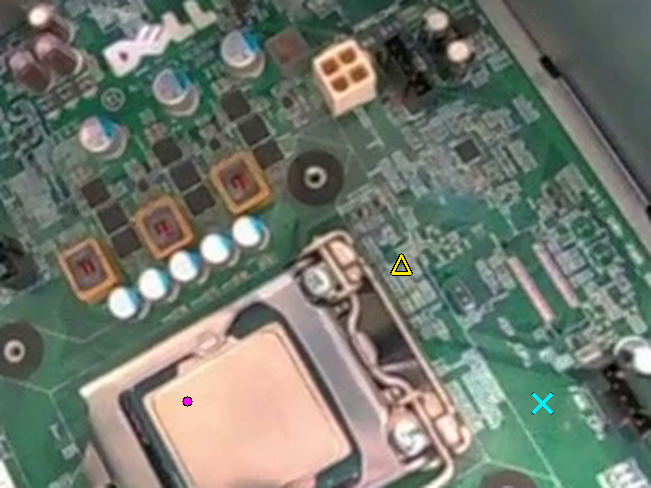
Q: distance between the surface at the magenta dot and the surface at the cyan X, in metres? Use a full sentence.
The real-world distance between the surface at the magenta dot and the surface at the cyan X is approximately 0.072 m.

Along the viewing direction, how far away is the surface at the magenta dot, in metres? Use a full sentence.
Along the camera's viewing axis, the surface at the magenta dot is 0.174 m out.

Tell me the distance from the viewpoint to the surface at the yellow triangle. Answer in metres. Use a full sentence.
From where the picture was taken, the surface at the yellow triangle is about 0.183 m away.

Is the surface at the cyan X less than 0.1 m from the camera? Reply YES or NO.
NO

